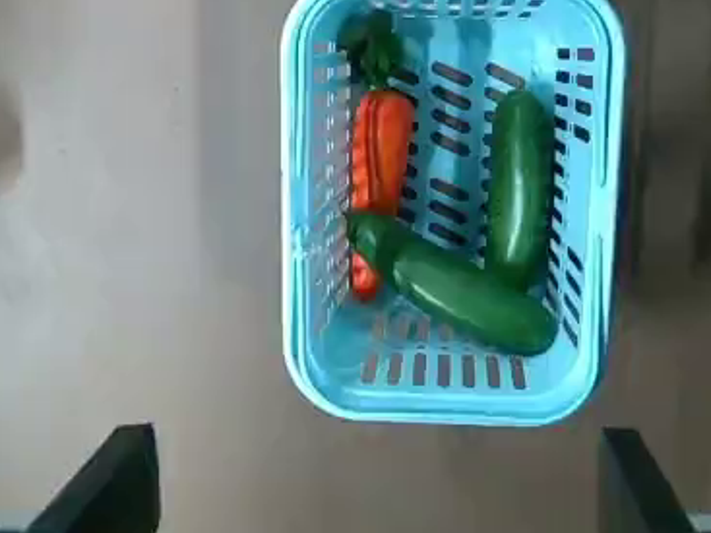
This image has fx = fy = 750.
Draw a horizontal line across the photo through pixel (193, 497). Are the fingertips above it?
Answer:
Yes.
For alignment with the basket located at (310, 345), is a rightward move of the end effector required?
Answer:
no
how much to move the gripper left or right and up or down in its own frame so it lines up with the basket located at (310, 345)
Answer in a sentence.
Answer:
The sideways and vertical offset from the gripper's axis to the basket located at (310, 345) is 65 mm left and 92 mm down.
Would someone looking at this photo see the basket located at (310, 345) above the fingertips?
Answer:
Yes.
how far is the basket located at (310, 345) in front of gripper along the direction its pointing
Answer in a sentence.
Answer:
Along the gripper's pointing direction, the basket located at (310, 345) lies ahead of the fingertips by 309 mm.
